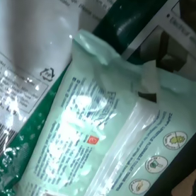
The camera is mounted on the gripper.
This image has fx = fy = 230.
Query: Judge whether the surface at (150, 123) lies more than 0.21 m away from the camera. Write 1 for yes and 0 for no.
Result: 0
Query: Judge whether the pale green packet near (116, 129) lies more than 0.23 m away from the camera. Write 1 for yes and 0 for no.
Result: 0
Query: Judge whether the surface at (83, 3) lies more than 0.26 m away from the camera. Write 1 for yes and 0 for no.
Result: 0
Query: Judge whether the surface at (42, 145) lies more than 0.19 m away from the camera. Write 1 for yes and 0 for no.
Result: 0
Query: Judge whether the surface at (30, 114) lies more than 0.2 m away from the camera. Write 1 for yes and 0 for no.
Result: 0
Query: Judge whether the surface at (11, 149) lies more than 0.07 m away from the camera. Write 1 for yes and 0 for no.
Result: 1
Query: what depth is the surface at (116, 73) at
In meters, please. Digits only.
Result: 0.116
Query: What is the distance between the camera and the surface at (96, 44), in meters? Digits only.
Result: 0.117
